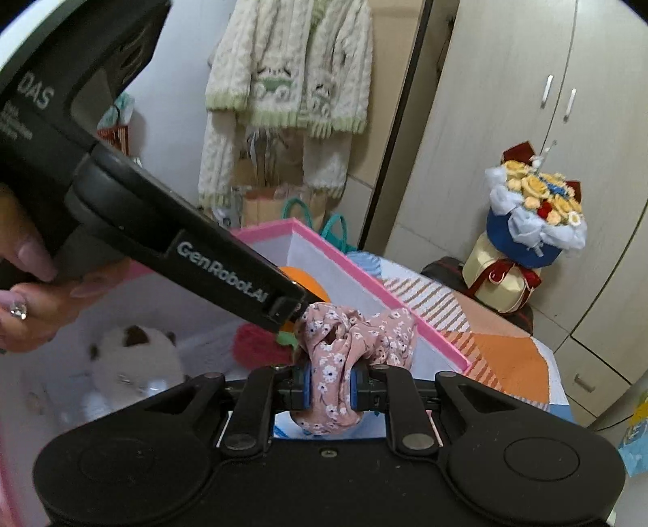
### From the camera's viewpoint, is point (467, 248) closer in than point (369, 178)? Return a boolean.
True

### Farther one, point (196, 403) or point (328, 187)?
Point (328, 187)

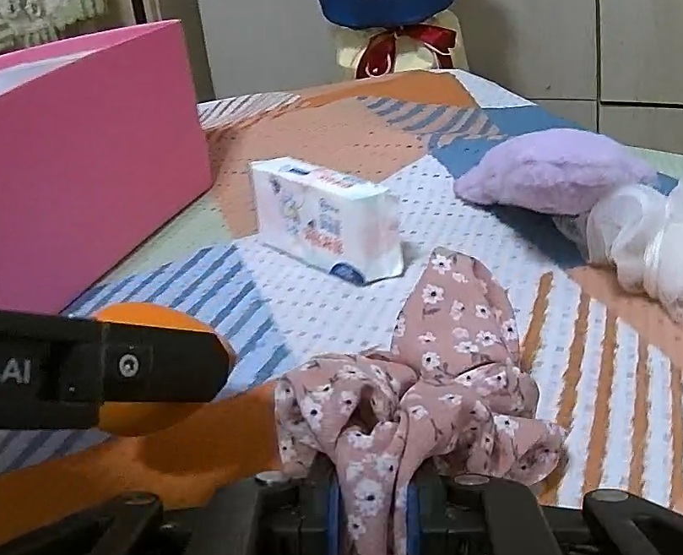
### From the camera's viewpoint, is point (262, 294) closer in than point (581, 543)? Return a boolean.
False

